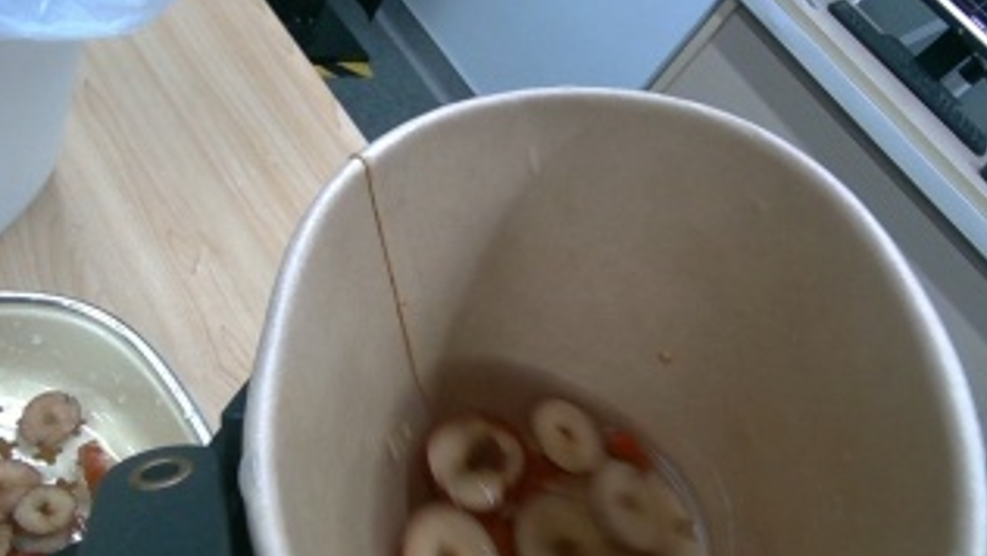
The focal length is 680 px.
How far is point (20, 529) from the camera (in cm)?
18.1
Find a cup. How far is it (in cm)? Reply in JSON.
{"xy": [723, 345], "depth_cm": 11.3}
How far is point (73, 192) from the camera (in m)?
0.38
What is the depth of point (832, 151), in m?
1.27
